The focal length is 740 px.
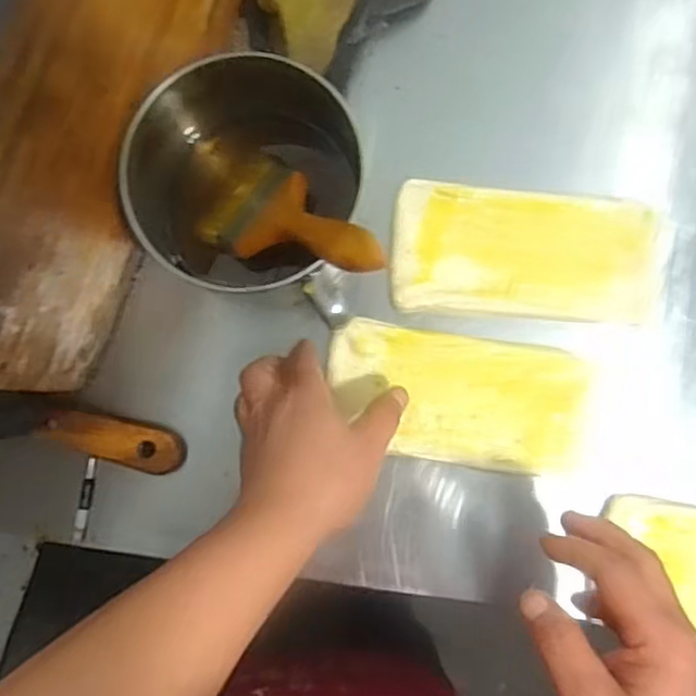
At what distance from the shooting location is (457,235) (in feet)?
1.684

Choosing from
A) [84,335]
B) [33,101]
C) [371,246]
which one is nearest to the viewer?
[33,101]

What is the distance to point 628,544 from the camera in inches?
15.41

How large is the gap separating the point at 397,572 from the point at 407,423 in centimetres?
10.6

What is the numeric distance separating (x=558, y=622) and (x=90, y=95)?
0.356 m

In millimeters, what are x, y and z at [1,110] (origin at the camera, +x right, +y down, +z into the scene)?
(-149, -102, 319)

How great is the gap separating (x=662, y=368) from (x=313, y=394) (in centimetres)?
25.7

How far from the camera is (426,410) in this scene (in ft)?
1.675

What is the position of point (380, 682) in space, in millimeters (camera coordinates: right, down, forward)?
(28, 292, 640)

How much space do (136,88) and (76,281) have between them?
119mm

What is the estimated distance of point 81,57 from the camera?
362mm

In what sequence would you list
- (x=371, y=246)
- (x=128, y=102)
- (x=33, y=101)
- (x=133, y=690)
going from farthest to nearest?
(x=128, y=102), (x=371, y=246), (x=33, y=101), (x=133, y=690)

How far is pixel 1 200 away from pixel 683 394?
445 mm

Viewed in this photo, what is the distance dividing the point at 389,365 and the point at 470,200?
5.10 inches

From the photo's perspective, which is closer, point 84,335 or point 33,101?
point 33,101

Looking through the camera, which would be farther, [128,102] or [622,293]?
[622,293]

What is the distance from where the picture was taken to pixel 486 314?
1.702 ft

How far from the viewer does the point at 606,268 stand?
0.512m

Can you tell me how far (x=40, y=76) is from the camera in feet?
1.100

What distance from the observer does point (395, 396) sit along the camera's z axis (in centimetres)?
46.6

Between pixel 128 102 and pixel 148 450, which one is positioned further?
pixel 148 450

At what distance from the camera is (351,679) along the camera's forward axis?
636mm

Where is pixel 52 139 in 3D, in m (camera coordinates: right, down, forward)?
(-0.146, -0.103, 0.365)
